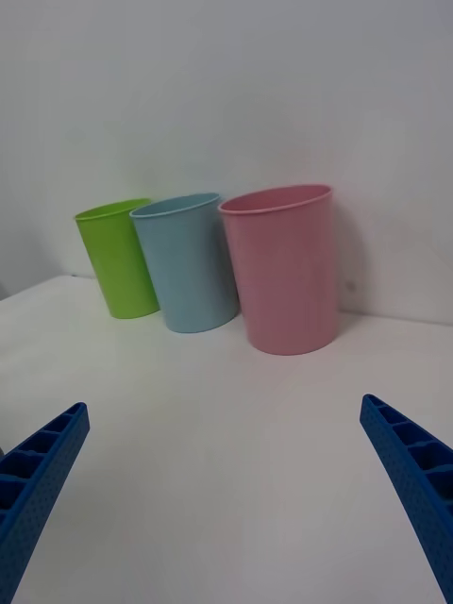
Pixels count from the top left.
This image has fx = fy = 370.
[request] Hey, how wide's the pink bin at pixel [283, 270]?
[reply] About 15.0 centimetres
[request] Tell me the distance between the lime green bin at pixel [119, 258] and the light blue bin at pixel [190, 262].
[reply] About 19.0 centimetres
[request] Longest visible extent of the pink bin at pixel [283, 270]?
[reply] About 26.7 centimetres
